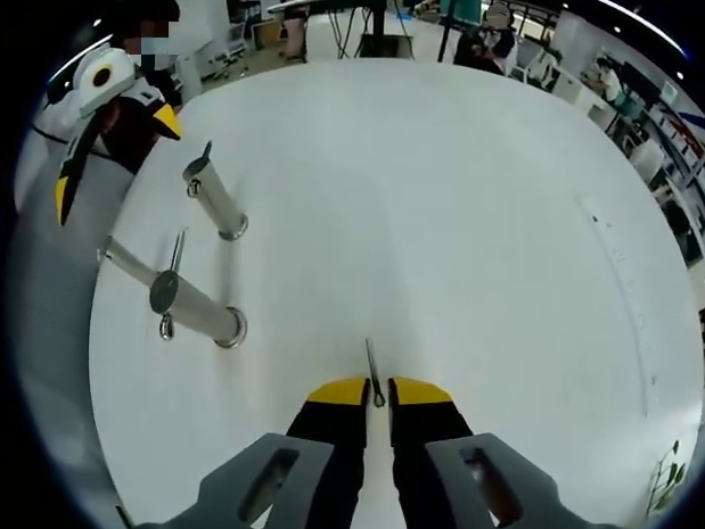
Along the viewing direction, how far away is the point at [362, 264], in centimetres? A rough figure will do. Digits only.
15
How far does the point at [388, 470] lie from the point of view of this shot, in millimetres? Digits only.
94
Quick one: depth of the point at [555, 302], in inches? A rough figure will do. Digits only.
5
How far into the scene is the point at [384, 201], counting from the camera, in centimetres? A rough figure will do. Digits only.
18
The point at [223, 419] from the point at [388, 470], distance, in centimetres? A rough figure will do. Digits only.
10
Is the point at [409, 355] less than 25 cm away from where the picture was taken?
Yes.
